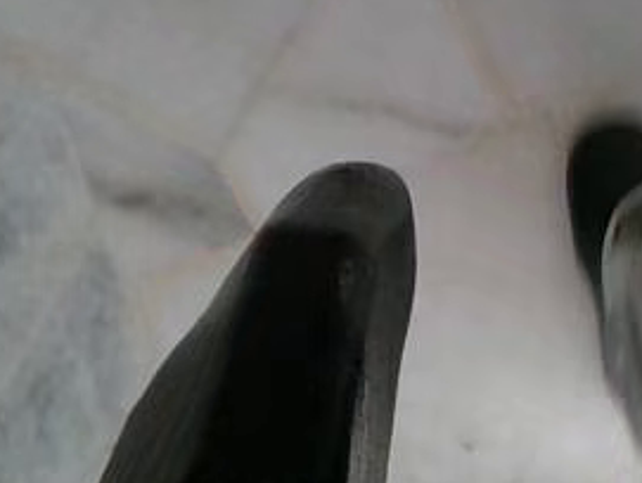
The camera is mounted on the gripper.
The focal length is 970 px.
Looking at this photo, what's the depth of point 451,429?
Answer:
approximately 69.5 centimetres
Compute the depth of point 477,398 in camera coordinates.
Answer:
approximately 68.7 centimetres
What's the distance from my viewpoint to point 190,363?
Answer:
approximately 7.1 centimetres
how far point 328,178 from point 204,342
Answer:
approximately 2.7 centimetres
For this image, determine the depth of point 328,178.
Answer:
approximately 9.3 centimetres
